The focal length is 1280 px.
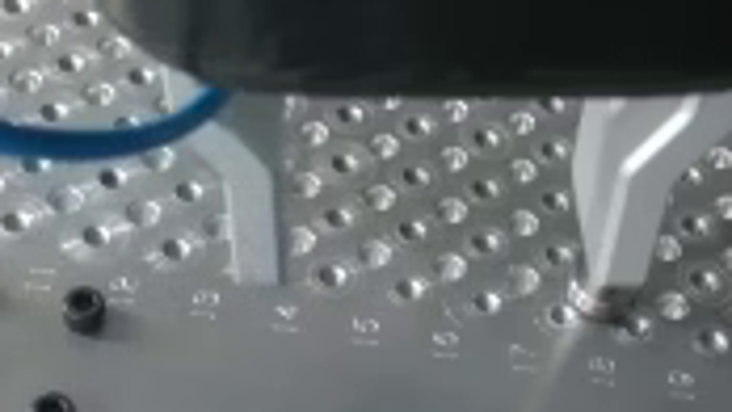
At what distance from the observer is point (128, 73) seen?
1.183ft

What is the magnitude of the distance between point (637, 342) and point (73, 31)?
18.0 cm

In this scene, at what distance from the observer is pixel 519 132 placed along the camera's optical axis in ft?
1.228

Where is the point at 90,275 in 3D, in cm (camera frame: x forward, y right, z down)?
(31.2, -6.7, 1.7)

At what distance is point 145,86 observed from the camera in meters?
0.359

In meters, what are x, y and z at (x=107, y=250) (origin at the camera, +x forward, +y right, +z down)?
(0.317, -0.064, 0.011)

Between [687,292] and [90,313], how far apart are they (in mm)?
157

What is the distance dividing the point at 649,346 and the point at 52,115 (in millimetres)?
170

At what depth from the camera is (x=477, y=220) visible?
0.348 meters

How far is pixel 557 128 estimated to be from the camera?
1.240 feet

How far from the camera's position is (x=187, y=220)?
1.080ft

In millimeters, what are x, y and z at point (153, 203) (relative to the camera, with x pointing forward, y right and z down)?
(331, -55, -1)

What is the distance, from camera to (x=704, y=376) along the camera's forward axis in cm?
32.6

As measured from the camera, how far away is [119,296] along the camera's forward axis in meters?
0.309

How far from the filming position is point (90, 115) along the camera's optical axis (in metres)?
0.346
